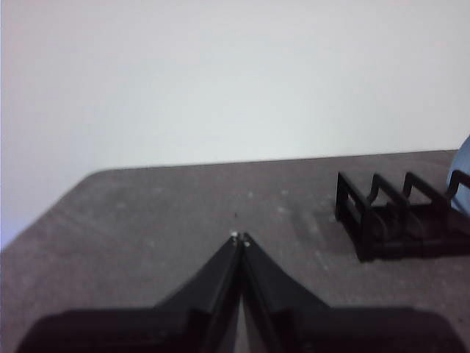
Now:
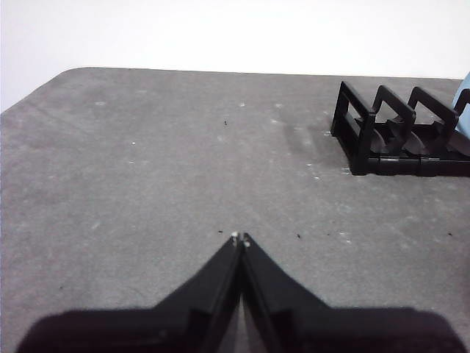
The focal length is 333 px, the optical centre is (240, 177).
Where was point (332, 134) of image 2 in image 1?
[336, 219]
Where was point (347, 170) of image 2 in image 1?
[354, 256]
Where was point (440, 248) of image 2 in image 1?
hidden
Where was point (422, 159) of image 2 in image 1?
[424, 242]
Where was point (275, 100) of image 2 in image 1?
[280, 187]
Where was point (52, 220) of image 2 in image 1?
hidden
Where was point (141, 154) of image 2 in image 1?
[159, 255]
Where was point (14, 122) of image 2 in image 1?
[44, 232]
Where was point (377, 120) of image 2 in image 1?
[376, 204]
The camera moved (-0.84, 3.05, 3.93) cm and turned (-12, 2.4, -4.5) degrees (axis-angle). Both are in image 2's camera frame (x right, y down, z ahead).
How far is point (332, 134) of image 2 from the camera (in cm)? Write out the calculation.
Same point in image 1: (336, 219)
Lens distortion: small
With the camera's turn undone = (336, 219) rotated by (12, -2.4, 4.5) degrees = (320, 156)
Shift in y = 156 − 134 = 22 px
Pixels from centre = 156 − 177 = -21 px
Depth = (focal length × move down − pixels from centre × move ahead) ÷ shift = (333 × 3.05 − (-21) × 3.93) ÷ 22 = (1015.65 − (-82.53)) ÷ 22 = 1098.18 ÷ 22 = 49.9 cm
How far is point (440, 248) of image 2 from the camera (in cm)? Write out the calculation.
Same point in image 1: hidden, so can't triangulate
Estimated depth ≈ 30.6 cm
